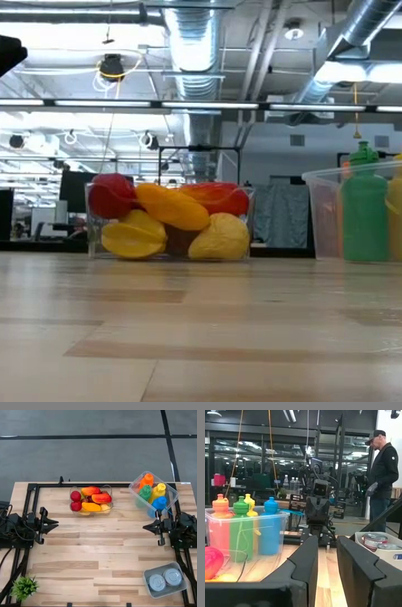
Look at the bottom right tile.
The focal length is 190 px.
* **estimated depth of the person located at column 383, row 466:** 2.19 m
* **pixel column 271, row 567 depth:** 0.58 m
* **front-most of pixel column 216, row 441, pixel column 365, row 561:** pixel column 365, row 561
